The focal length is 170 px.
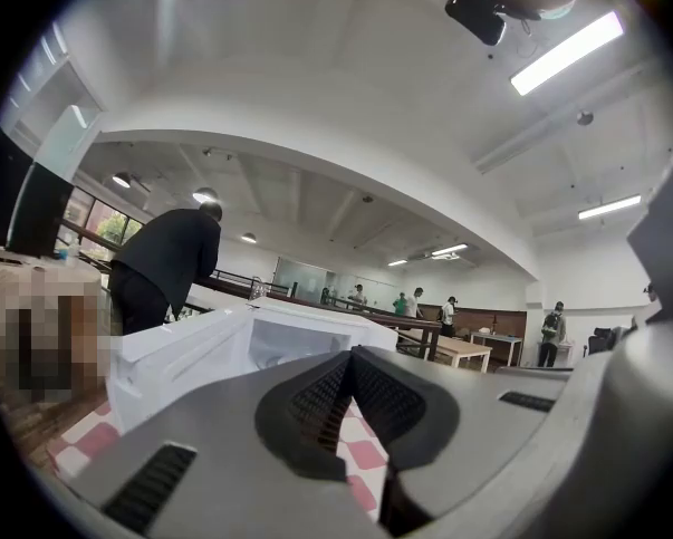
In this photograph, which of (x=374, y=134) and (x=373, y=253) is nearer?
(x=374, y=134)

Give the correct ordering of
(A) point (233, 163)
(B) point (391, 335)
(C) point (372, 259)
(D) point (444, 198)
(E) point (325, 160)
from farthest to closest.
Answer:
(C) point (372, 259) > (A) point (233, 163) > (D) point (444, 198) > (E) point (325, 160) > (B) point (391, 335)

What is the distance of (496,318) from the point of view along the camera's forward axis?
303.9 centimetres

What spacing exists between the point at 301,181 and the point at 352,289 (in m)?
3.142

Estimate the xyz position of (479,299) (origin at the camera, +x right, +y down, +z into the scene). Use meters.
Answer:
(3.733, 0.808, 3.551)

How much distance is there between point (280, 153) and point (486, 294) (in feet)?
16.805

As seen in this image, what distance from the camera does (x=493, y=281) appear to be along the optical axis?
333.3 cm

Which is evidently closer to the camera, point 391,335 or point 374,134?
point 391,335

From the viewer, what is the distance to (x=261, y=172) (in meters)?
2.986

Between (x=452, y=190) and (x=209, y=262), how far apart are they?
231.1 centimetres

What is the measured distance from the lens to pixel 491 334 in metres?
2.939

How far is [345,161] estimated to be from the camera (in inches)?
47.94

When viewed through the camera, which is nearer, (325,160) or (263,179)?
(325,160)

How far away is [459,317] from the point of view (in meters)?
3.965

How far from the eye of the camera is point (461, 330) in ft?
12.363

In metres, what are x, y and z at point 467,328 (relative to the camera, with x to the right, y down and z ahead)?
(3.482, 1.609, 3.668)

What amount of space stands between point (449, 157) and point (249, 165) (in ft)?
11.172

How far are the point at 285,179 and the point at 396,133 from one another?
242.8cm

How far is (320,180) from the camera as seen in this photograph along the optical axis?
303.7 centimetres

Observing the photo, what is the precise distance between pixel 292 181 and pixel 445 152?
276.5cm

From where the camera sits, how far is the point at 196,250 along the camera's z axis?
784 mm

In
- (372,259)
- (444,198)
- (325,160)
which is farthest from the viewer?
(372,259)

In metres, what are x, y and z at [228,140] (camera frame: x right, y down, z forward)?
(-0.894, -1.050, 1.037)
